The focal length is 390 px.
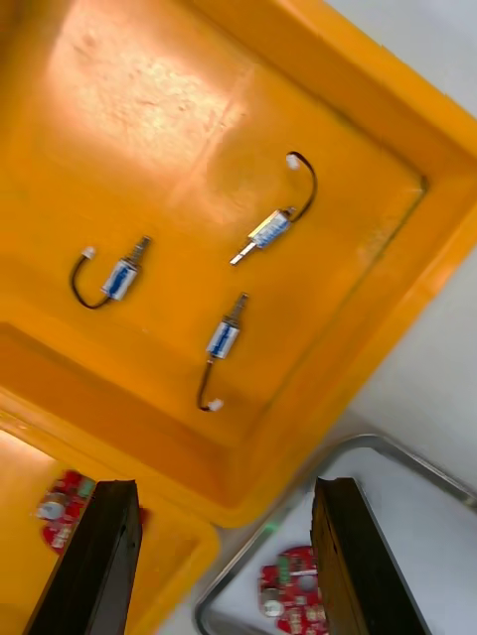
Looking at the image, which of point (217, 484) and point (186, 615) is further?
point (186, 615)

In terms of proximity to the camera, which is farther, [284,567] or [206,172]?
[284,567]

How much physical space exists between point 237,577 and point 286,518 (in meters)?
0.08

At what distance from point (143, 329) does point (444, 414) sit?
0.26m

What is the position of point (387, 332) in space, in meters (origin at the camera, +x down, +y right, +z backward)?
(0.016, 0.099, -0.243)

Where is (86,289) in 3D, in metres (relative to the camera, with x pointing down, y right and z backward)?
(-0.015, -0.111, -0.305)

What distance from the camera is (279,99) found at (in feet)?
0.89

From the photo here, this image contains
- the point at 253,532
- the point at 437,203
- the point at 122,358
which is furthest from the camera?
the point at 253,532

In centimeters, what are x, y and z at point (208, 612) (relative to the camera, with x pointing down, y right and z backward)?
(28.5, -1.9, -36.0)

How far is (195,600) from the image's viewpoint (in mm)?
356

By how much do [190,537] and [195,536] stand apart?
0.03 metres

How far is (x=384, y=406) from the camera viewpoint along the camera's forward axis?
32.8 cm

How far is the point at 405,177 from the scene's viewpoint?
0.28 metres

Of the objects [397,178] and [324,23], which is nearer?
[324,23]

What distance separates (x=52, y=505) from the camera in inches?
12.80

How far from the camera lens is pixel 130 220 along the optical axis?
29.2 cm

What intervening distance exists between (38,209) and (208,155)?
0.438 feet

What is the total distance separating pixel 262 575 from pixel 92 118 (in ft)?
1.37

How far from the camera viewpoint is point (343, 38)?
8.03 inches

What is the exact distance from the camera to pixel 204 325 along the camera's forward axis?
311mm

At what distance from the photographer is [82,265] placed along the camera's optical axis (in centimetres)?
30.1

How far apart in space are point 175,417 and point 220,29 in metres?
0.29

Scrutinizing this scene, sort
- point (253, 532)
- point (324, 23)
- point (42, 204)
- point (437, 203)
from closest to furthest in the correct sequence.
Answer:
point (324, 23) → point (437, 203) → point (42, 204) → point (253, 532)
